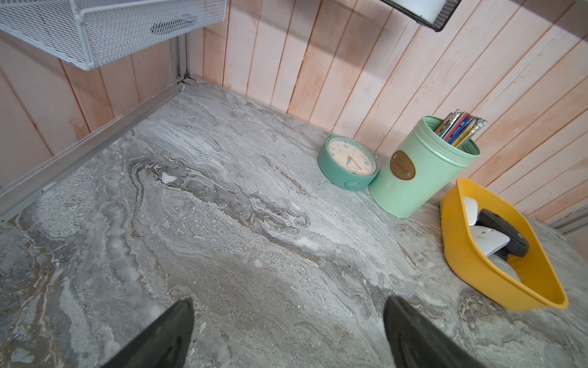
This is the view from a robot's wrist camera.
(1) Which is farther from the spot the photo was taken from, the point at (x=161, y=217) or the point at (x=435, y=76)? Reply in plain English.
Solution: The point at (x=435, y=76), I'd say.
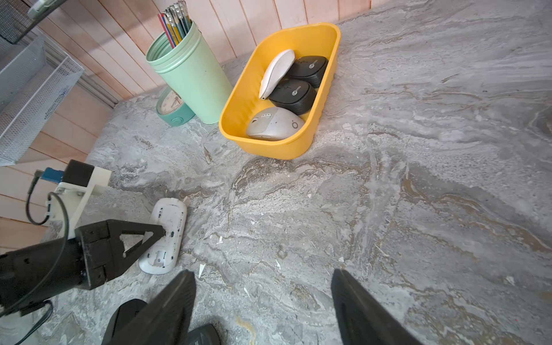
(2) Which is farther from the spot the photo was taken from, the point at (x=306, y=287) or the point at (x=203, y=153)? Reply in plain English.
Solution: The point at (x=203, y=153), I'd say.
